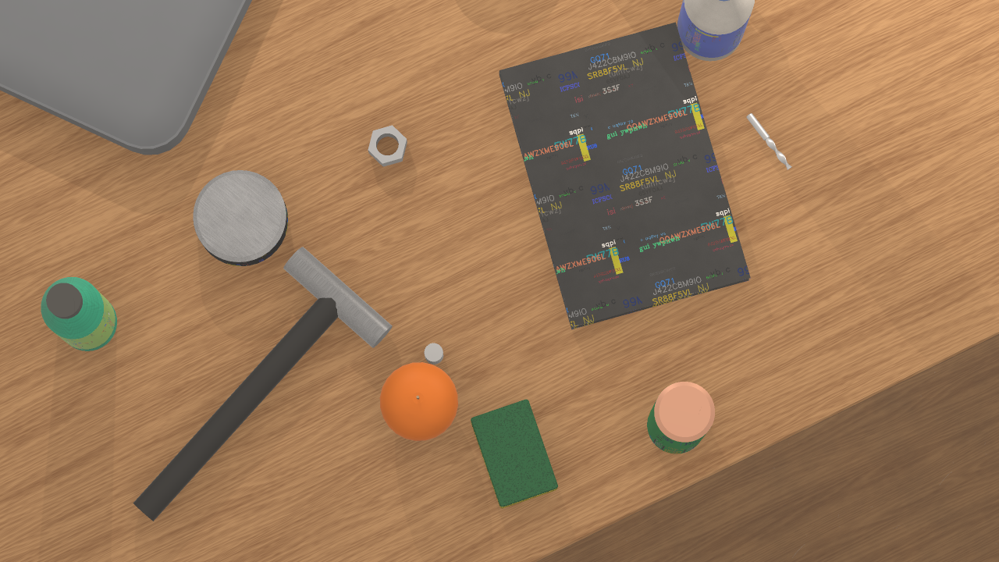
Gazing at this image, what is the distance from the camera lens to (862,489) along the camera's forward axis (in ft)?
11.206

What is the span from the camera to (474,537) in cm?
269.0

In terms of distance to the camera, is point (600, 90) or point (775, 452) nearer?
point (600, 90)

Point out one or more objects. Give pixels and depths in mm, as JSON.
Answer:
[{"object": "hammer", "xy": [268, 373], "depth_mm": 2685}, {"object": "bottle", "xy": [79, 314], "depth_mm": 2583}]

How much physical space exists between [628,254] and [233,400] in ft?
1.259

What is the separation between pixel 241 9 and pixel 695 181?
44.7 cm

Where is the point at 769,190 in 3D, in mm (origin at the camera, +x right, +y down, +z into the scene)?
(249, -83, 2734)

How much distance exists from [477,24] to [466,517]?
1.503 feet

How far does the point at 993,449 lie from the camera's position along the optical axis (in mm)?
3422

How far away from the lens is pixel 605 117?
272.7cm

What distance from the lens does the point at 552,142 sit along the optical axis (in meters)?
2.723

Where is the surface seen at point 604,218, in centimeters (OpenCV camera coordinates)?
(9.6, -5.7, 271.3)

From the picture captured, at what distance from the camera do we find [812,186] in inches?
107.66

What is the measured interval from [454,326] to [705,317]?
0.758 feet

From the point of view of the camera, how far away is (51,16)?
275.4cm

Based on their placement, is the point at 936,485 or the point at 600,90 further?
the point at 936,485

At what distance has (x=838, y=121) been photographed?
8.999 ft
